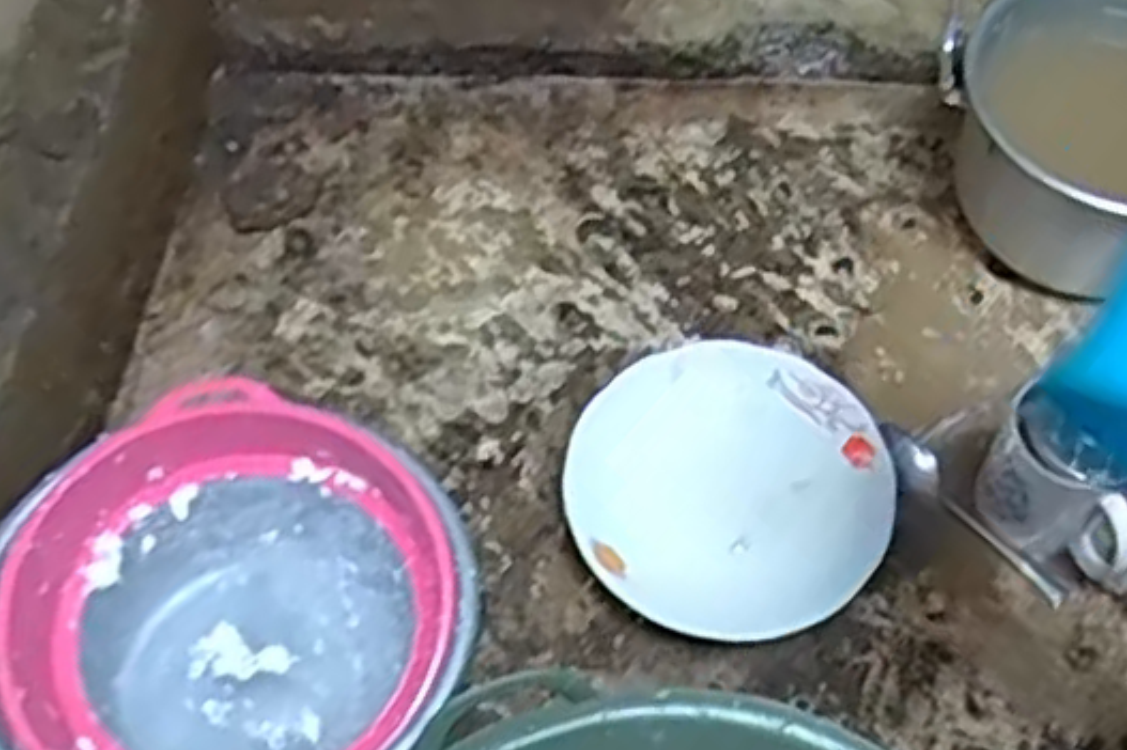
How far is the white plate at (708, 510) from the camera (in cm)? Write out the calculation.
Edges: (559, 492), (899, 492)
Physical size ≈ 20.8 cm
Apparent size = 899 − 559 = 340 px
Focal length ≈ 1220 px
Depth = focal length × physical size / apparent size = 1220 × 20.8 / 340 = 74.6 cm
